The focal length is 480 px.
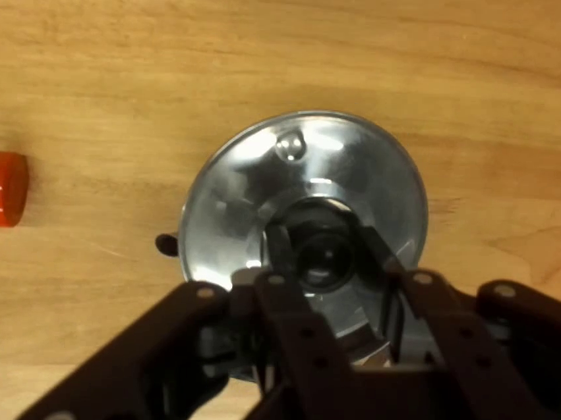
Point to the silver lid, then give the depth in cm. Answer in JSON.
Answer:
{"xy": [238, 193], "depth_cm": 17.1}

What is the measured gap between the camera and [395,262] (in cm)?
14.3

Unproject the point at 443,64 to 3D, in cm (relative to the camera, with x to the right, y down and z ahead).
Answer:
(9.8, -8.8, 30.3)

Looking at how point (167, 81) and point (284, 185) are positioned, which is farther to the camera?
point (167, 81)

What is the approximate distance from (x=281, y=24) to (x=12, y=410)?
34.3 cm

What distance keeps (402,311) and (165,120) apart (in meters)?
0.204

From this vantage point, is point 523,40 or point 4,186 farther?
point 523,40

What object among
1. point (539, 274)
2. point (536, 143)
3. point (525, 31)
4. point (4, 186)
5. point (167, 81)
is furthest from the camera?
point (539, 274)

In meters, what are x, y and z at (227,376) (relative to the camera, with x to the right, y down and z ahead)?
(-0.013, 0.042, 0.122)

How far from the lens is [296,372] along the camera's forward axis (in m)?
0.086

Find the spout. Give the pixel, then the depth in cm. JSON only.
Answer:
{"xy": [166, 245], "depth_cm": 31.9}

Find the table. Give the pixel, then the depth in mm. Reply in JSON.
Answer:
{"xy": [14, 86], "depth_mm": 262}

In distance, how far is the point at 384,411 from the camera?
0.282 ft

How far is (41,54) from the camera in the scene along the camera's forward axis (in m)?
0.258

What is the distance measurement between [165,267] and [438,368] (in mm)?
257

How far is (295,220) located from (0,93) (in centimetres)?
20.2

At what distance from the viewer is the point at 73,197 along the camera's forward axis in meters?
0.295

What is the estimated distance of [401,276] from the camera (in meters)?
0.134

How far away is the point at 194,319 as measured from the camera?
0.108 m

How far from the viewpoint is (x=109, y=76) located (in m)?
0.270
